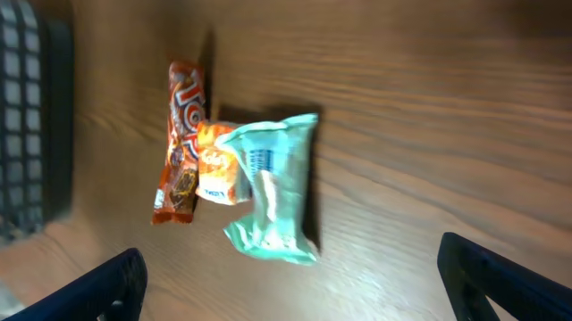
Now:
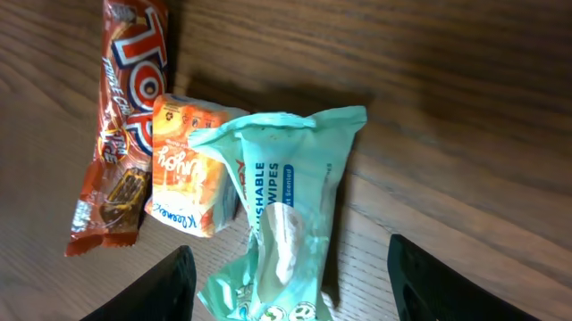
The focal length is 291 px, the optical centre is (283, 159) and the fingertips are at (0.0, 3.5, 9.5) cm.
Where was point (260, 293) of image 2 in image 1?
[258, 226]
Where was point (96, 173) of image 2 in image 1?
[167, 172]
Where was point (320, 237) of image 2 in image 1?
[293, 193]
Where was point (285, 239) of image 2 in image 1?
[271, 193]
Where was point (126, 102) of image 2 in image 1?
[182, 127]
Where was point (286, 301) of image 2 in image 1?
[274, 231]
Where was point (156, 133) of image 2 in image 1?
[200, 143]
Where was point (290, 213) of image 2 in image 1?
[270, 177]
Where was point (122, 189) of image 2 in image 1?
[182, 182]
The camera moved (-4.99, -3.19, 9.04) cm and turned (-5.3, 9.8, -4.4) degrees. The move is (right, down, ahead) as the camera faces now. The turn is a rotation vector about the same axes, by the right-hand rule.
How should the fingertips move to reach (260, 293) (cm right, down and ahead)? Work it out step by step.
Same point in image 1: (258, 226)
Lens distortion: small
Without the rotation = (258, 226) rotated by (5.3, -9.8, 4.4) degrees = (203, 196)
Parallax in y = 196 - 293 = -97 px
Pixels from centre = 196 - 159 = 37 px
Depth = (focal length * move down - pixels from centre * move ahead) / parallax = (291 * (-3.19) - 37 * 9.04) / (-97) = (-928.29 - 334.48) / (-97) = -1262.77 / (-97) = 13.0 cm
Right of the camera = (x - centre x) * depth / focal length = (260 - 283) * 13.0 / 291 = -1.0 cm
Down from the camera = (y - centre y) * depth / focal length = (293 - 159) * 13.0 / 291 = 6.0 cm
From the fingertips = (right, down, depth) - fingertips = (-1.0, 6.0, 13.0) - (0.0, 3.5, 9.5) = (-1.0, 2.5, 3.5) cm
Between the fingers? no
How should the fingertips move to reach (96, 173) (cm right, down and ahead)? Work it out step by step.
Same point in image 1: (167, 172)
Lens distortion: small
Without the rotation = (167, 172) rotated by (5.3, -9.8, 4.4) degrees = (105, 133)
Parallax in y = 133 - 173 = -40 px
Pixels from centre = 133 - 159 = -26 px
Depth = (focal length * move down - pixels from centre * move ahead) / parallax = (291 * (-3.19) - (-26) * 9.04) / (-40) = (-928.29 - (-235.04)) / (-40) = -693.25 / (-40) = 17.3 cm
Right of the camera = (x - centre x) * depth / focal length = (96 - 283) * 17.3 / 291 = -11.1 cm
Down from the camera = (y - centre y) * depth / focal length = (173 - 159) * 17.3 / 291 = 0.8 cm
From the fingertips = (right, down, depth) - fingertips = (-11.1, 0.8, 17.3) - (0.0, 3.5, 9.5) = (-11.1, -2.7, 7.8) cm
Between the fingers? no
